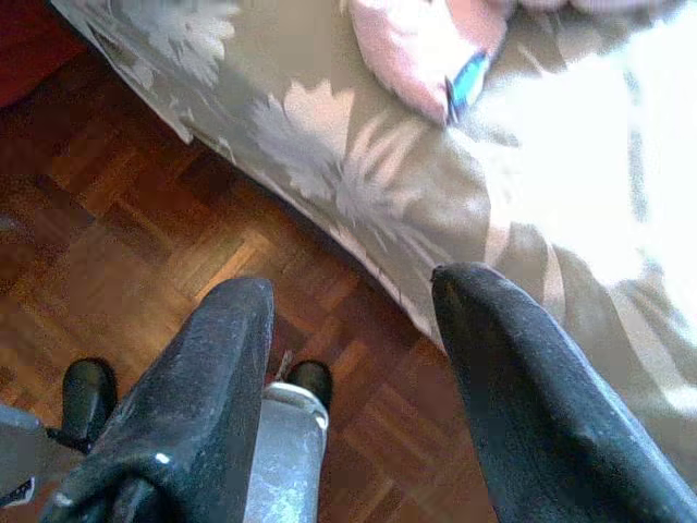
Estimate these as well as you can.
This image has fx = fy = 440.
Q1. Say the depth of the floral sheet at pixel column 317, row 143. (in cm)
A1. 30.8 cm

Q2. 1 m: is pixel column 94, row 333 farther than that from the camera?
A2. no

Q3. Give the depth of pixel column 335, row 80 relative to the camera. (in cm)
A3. 28.0 cm

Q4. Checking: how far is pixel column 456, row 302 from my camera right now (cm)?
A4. 9.1 cm

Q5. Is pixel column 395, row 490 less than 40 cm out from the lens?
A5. no

